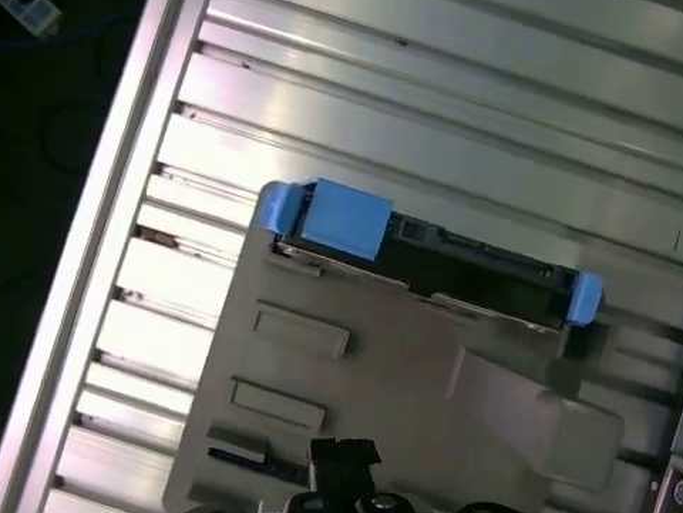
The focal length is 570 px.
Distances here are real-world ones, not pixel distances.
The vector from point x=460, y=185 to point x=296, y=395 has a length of 6 inches.
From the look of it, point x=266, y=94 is 14 inches from the camera.
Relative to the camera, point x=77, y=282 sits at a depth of 13 inches.
